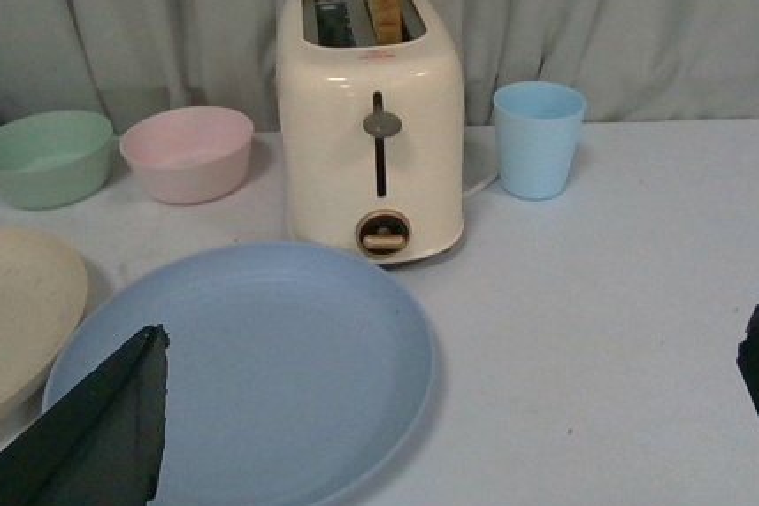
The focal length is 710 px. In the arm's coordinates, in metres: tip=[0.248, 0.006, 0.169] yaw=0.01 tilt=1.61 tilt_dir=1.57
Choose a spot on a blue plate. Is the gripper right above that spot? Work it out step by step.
Blue plate: at (266, 381)
Where the gripper would land: below the picture
Error right in the picture ≈ -0.079 m
Error up in the picture ≈ 0.244 m
Picture right, in the arm's axes = (cos(yaw), sin(yaw)) = (cos(0.01), sin(0.01)) = (1.000, 0.010)
Picture up, in the arm's axes = (-sin(yaw), cos(yaw)) = (-0.010, 1.000)
Move = error right × picture right + error up × picture up = -0.079 × (1.000, 0.010) + 0.244 × (-0.010, 1.000) = (-0.081, 0.243) m
Goal = tip + move = (0.248, 0.006) + (-0.081, 0.243) = (0.167, 0.249) m
Distance to move = √((-0.081)² + 0.243²) = 0.256 m
Lined up (within 0.02 m)? 0.256 ≥ 0.02, so no
